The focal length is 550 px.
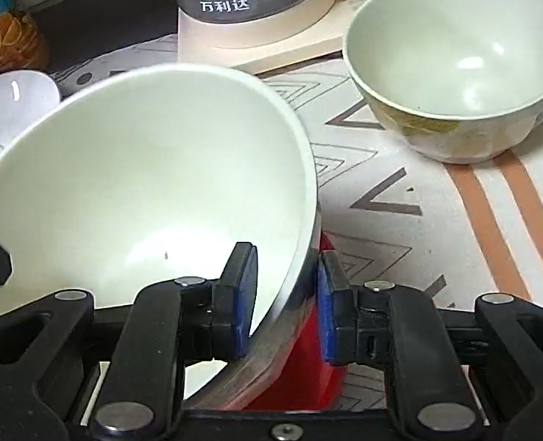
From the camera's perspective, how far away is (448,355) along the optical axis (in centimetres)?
7.4

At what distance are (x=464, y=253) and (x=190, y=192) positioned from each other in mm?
169

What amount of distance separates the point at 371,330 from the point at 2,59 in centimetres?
52.0

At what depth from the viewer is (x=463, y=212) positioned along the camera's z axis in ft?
1.03

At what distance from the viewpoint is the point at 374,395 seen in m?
0.27

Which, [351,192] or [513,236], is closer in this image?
[513,236]

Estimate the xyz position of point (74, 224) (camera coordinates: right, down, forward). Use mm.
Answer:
(-77, 3, 207)

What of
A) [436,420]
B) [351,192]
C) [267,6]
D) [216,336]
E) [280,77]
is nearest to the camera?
[436,420]

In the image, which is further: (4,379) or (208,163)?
(208,163)

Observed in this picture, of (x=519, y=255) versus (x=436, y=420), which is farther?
(x=519, y=255)

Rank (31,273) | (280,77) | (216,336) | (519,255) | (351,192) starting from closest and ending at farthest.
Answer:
(216,336) < (31,273) < (519,255) < (351,192) < (280,77)

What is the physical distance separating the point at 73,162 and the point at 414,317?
0.521 ft

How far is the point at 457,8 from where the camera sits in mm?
349

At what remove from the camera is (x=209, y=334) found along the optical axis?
0.325 ft

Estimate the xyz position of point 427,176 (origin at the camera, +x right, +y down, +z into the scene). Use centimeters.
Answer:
(9.8, -2.6, 33.4)

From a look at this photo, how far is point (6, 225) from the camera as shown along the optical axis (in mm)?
189

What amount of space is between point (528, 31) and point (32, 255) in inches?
12.63

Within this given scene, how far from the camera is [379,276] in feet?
1.01

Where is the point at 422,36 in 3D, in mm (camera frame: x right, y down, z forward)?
(108, -128, 362)

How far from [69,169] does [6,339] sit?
133mm

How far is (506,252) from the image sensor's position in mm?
293

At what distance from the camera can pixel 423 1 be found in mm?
350

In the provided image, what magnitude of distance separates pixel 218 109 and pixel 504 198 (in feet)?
0.66
